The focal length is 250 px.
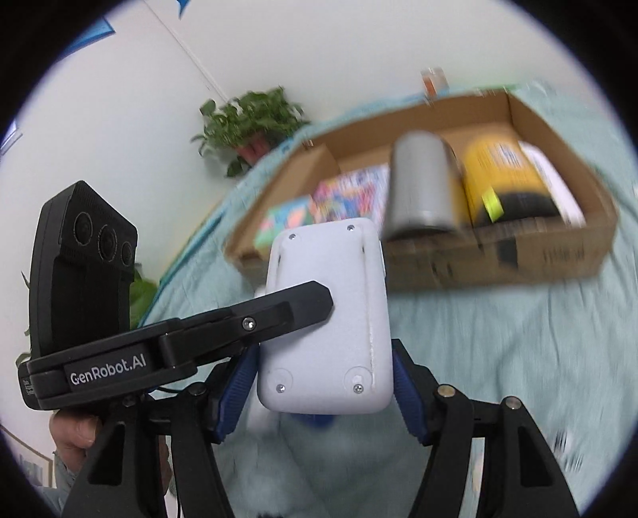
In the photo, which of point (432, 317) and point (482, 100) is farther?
point (482, 100)

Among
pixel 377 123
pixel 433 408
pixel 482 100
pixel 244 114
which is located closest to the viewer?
pixel 433 408

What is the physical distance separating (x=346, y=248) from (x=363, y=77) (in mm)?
996

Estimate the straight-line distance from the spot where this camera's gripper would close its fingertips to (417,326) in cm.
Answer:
12.8

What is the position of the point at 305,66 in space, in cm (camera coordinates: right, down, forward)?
(-7.0, -86.1, 74.3)

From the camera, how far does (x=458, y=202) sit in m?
0.175

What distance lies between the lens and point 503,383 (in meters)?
0.135

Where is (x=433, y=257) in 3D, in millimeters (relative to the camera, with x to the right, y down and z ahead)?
(91, -15, 189)

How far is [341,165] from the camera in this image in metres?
0.511

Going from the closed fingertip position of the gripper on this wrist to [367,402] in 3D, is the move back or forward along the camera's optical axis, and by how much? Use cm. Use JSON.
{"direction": "back", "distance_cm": 3.6}

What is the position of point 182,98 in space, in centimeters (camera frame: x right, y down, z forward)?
(-61.4, -78.0, 74.0)

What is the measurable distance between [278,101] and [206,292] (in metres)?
0.839

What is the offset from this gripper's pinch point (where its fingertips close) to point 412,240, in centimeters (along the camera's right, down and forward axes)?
(7.0, -6.4, 5.7)

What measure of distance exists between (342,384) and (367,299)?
0.041m

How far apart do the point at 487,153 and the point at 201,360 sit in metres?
0.249

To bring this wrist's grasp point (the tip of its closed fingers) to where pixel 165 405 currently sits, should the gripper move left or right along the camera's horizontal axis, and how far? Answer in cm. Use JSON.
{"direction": "left", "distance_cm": 5.9}

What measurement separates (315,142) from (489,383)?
55.7cm

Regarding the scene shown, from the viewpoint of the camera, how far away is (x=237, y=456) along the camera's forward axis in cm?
20.2

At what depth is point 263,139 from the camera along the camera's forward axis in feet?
2.979

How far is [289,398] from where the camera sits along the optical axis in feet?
0.327

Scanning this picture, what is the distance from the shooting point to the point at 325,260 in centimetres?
13.0

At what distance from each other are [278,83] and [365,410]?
1.176m

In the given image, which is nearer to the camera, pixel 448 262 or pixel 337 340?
pixel 337 340

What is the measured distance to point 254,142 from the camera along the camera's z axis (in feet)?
2.909

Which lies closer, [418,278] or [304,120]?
[418,278]

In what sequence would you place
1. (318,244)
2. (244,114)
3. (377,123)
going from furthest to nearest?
1. (244,114)
2. (377,123)
3. (318,244)

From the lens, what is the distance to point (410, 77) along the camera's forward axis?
26.80 inches
